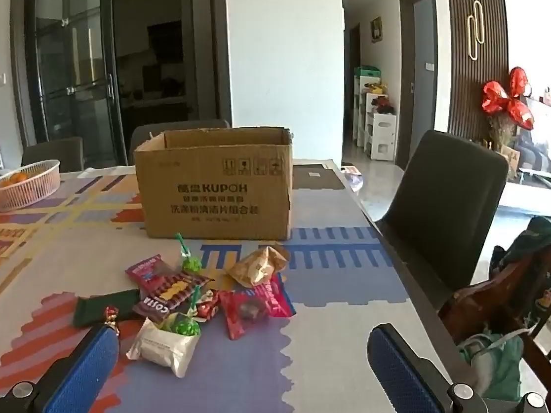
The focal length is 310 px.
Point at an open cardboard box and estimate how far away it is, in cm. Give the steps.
Location: (216, 186)
Endpoints: (137, 183), (292, 183)
Apparent size = 292 - 137 = 155 px
True size ≈ 23.0 cm
Distance = focal length · true size / apparent size = 310 · 23.0 / 155 = 46.0 cm
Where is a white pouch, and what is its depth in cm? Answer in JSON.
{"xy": [167, 344], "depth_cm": 26.5}
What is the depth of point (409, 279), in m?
0.361
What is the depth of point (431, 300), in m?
0.624
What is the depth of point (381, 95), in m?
3.338
